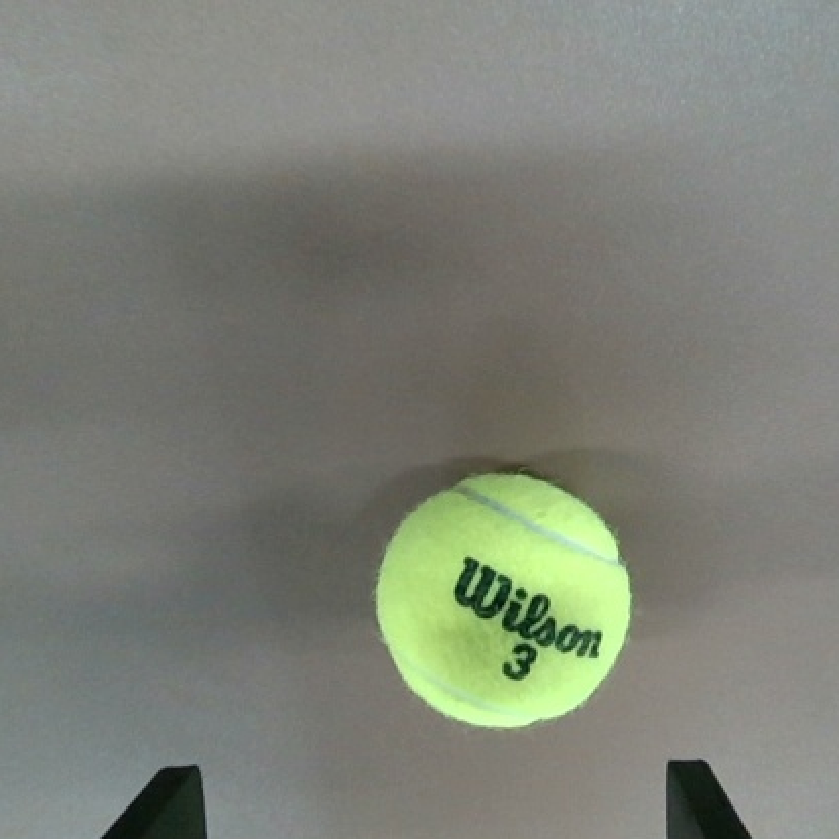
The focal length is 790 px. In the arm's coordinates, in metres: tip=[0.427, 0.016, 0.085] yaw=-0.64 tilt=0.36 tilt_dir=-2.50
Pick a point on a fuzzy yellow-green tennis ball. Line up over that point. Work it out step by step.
Fuzzy yellow-green tennis ball: pixel (504, 600)
Going straight down, the gripper lands at: (458, 666)
Gap right in the image ≈ 0.011 m
Gap up in the image ≈ 0.017 m
Image right, in the arm's axes = (cos(yaw), sin(yaw)) = (cos(-0.64), sin(-0.64)) = (0.802, -0.597)
Image up, in the arm's axes = (-sin(yaw), cos(yaw)) = (0.597, 0.802)
Move = gap right · image right + gap up · image up = 0.011 · (0.802, -0.597) + 0.017 · (0.597, 0.802) = (0.019, 0.007) m
Goal = tip + move = (0.427, 0.016) + (0.019, 0.007) = (0.446, 0.023) m
Distance to move = √(0.019² + 0.007²) = 0.02025 m
Lined up before moving (within 0.02 m)? 0.02025 ≥ 0.02, so no
